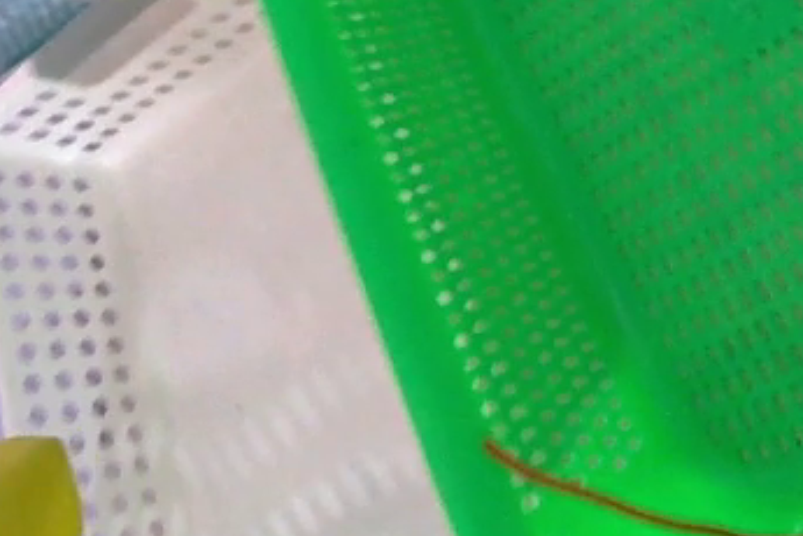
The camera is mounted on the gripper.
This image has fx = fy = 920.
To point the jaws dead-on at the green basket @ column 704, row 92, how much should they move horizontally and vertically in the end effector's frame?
Move the gripper 87 mm right and 60 mm down.
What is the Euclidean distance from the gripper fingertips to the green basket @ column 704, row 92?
Around 261 mm to the green basket @ column 704, row 92.
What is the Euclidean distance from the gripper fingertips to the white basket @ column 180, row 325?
Around 394 mm to the white basket @ column 180, row 325.
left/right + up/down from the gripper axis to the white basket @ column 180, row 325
The sideways and vertical offset from the gripper's axis to the white basket @ column 180, row 325 is 141 mm left and 214 mm down.
